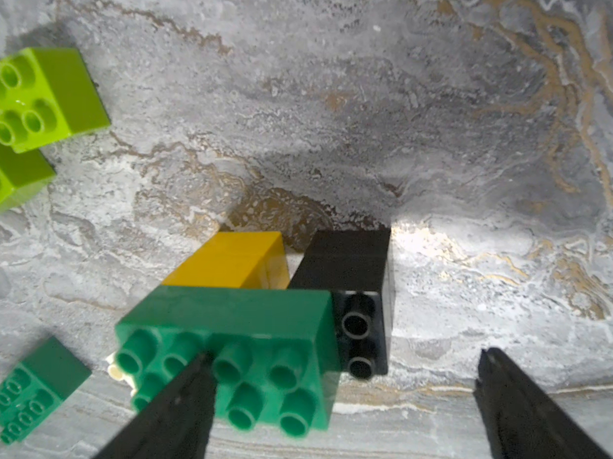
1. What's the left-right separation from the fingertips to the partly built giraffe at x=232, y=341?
Seen from the wrist camera, the partly built giraffe at x=232, y=341 is offset from the fingertips by 0.03 m to the left.
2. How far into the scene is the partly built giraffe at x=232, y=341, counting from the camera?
The scene depth at the partly built giraffe at x=232, y=341 is 0.09 m.
